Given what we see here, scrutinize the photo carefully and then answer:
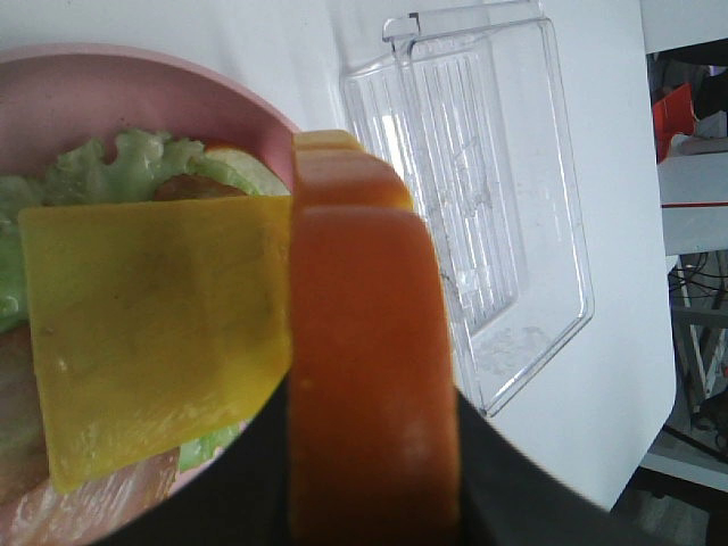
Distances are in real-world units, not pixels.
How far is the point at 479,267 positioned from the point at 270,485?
305 millimetres

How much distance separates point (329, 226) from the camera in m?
0.075

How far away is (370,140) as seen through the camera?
0.292 metres

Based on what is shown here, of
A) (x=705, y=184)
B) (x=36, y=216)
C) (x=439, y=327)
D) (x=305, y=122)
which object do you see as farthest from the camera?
(x=705, y=184)

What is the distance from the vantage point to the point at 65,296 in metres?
0.161

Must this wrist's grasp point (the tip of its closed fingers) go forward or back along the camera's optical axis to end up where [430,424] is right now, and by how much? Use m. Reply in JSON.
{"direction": "back", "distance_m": 0.056}

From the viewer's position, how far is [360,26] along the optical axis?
0.288 meters

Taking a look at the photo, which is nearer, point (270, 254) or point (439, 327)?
point (439, 327)

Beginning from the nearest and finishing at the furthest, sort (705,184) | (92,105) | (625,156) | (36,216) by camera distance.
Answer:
1. (36,216)
2. (92,105)
3. (625,156)
4. (705,184)

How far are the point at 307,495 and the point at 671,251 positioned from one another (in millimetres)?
1914

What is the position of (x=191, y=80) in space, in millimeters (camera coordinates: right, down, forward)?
(-58, -57, 193)

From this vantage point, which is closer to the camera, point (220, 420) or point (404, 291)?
point (404, 291)

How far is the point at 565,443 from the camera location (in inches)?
18.05

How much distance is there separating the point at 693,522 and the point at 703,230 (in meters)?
1.658

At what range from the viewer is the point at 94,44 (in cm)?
17.0

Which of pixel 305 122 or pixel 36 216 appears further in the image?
pixel 305 122

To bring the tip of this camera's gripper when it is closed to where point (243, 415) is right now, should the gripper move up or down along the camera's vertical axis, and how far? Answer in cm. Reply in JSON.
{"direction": "down", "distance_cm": 2.8}

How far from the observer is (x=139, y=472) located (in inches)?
7.13

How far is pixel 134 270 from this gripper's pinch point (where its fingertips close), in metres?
0.090

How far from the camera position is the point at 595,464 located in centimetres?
50.0

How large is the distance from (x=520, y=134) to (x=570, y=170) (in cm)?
6.0

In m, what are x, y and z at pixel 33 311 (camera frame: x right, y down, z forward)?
(-0.091, 0.017, 0.157)

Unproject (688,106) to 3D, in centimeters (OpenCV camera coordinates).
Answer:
(105.3, -45.7, 182.7)

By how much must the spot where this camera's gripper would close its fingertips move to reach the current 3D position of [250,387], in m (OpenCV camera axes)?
(-0.040, 0.018, 0.080)

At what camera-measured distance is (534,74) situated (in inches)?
13.83

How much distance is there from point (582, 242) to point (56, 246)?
299 mm
